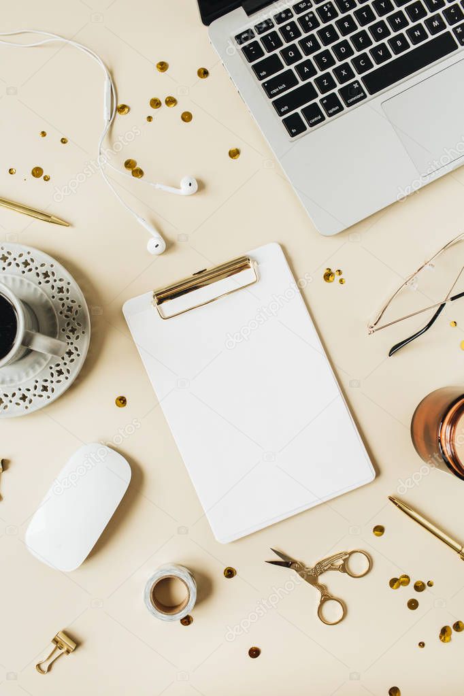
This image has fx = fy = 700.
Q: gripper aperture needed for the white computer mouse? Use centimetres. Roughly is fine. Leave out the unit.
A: 6
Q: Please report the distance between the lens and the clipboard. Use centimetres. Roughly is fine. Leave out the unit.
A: 62
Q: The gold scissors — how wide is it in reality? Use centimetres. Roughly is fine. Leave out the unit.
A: 5
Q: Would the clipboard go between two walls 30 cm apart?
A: yes
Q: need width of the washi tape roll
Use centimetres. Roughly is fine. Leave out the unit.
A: 5
